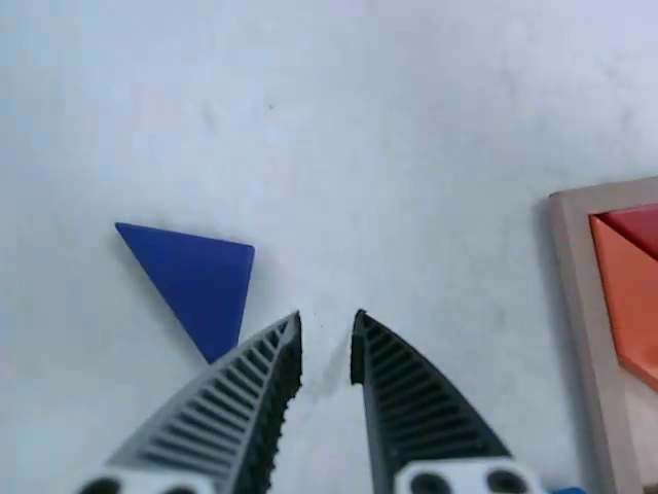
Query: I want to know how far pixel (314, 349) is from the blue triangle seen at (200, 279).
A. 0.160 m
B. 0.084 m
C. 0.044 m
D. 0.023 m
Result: C
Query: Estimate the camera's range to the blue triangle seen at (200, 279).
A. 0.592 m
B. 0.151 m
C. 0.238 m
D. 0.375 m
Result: B
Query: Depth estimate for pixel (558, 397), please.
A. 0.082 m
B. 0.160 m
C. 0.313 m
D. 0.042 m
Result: B
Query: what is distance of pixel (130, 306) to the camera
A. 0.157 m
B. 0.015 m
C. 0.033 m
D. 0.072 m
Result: A
